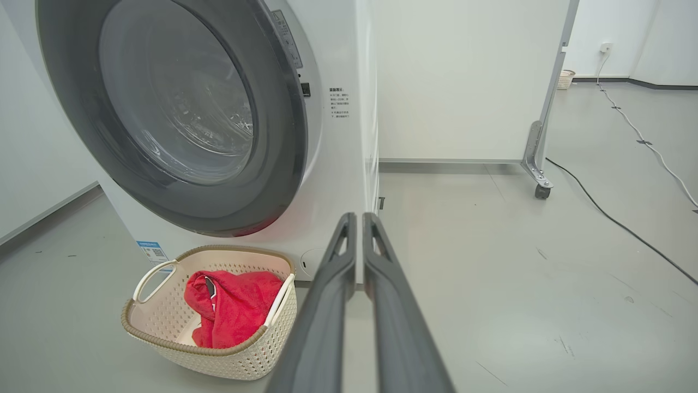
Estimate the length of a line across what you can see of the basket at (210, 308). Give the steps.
True size ≈ 23.3 cm
Opposite edges: (190, 368), (231, 246)
Size in the image = √((231 − 190)² + (368 − 246)²) = 129 px
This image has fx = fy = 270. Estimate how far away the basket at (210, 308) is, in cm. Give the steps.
Distance = focal length × true size / size in the image = 270 × 23.3 / 129 = 48.8 cm
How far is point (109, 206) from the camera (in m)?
1.060
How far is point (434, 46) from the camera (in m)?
0.834
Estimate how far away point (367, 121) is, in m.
0.464
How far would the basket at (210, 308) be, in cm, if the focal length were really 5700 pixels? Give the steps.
Distance = focal length × true size / size in the image = 5700 × 23.3 / 129 = 1029.5 cm
